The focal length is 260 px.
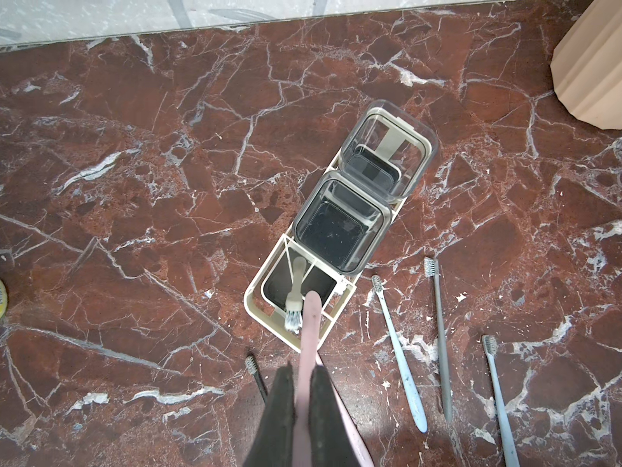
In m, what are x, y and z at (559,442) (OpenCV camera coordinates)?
(0.307, 0.242, 0.333)

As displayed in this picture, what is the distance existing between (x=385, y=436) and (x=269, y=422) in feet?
1.107

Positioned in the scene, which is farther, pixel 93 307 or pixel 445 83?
pixel 445 83

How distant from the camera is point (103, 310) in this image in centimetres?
33.3

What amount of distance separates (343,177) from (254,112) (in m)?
0.189

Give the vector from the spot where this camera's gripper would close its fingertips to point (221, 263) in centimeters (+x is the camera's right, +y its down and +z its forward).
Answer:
(-11.6, -1.2, 24.9)

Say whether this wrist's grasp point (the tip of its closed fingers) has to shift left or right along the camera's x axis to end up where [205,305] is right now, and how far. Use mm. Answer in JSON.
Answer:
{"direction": "left", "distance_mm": 135}

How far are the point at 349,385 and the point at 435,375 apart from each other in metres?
0.110

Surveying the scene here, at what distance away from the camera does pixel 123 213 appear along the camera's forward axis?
34.7 centimetres

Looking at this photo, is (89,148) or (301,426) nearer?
(301,426)

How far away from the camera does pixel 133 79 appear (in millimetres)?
368

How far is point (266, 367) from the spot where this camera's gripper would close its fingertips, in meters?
0.267

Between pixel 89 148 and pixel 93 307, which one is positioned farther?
pixel 89 148

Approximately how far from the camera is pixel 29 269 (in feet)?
1.101

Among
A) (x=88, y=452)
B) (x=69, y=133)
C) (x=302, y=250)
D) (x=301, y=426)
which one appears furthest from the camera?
(x=69, y=133)

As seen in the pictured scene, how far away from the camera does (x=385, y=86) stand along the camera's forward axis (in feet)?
1.240

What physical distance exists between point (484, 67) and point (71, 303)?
25.47 inches

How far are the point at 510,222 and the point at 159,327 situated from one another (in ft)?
1.585

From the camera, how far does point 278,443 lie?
6.2 centimetres

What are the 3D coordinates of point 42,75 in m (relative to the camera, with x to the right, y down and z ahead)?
(-0.390, -0.214, 0.364)

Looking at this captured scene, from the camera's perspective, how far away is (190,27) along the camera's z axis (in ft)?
1.277

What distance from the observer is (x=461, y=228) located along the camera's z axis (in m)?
0.359

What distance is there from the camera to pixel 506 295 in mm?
352

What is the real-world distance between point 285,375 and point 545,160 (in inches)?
18.14

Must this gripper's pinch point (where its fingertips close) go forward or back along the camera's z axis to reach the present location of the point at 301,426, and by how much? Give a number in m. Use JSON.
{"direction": "back", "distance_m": 0.023}

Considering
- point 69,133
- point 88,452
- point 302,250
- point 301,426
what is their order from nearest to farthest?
point 301,426, point 302,250, point 88,452, point 69,133

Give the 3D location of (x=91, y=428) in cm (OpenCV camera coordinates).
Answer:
(-27.5, 22.7, 31.8)
